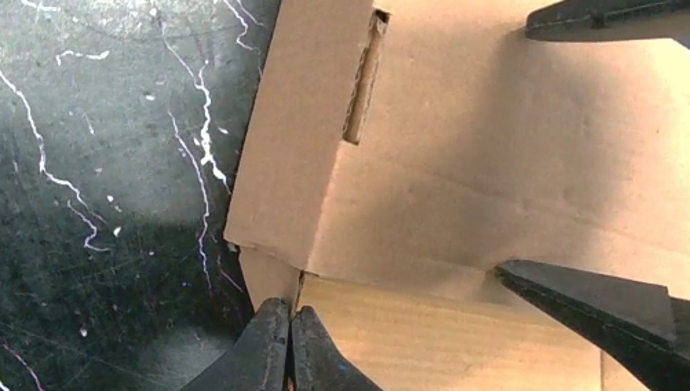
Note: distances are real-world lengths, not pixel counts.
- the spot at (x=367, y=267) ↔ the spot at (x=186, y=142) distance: 2.6 inches
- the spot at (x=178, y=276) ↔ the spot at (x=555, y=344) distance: 4.6 inches
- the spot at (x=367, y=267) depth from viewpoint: 5.5 inches
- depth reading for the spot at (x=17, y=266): 5.8 inches
